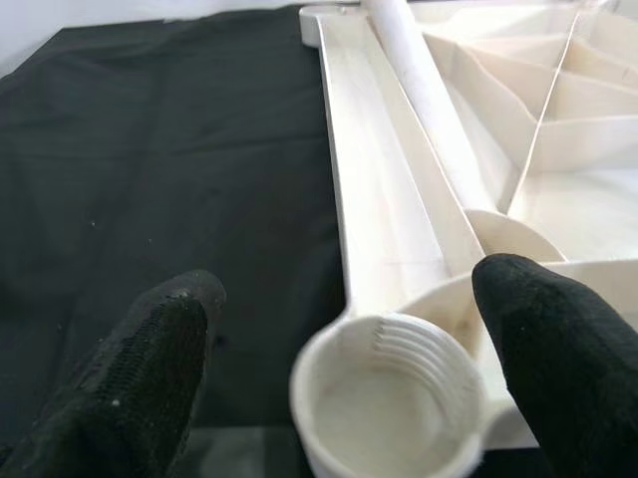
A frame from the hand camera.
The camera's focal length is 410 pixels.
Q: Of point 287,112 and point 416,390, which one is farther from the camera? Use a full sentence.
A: Depth comparison of point 416,390 and point 287,112: the farther is point 287,112.
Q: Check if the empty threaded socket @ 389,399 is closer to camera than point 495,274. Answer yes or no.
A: no
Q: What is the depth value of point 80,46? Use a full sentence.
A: The camera is separated from point 80,46 by 20.2 inches.
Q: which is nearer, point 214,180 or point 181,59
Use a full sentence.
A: For point 214,180 versus point 181,59, closer to the camera is point 214,180.
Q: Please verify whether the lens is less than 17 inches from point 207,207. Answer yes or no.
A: yes
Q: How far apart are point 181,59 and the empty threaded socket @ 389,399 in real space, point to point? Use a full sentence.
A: Point 181,59 and the empty threaded socket @ 389,399 sit about 18.7 inches from each other.
